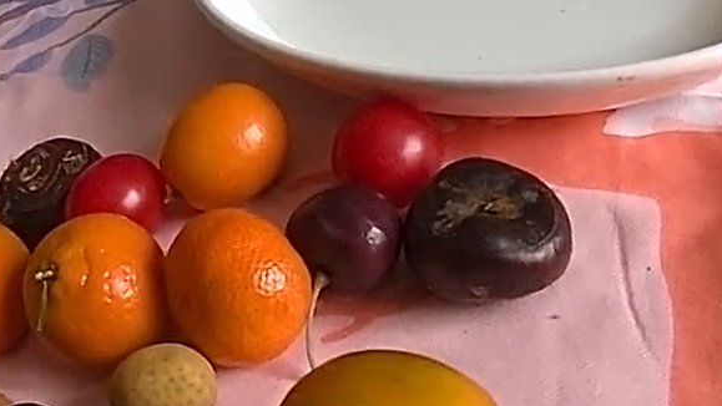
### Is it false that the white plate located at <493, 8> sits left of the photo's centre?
Yes.

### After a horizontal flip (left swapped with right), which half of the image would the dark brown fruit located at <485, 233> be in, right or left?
Left.

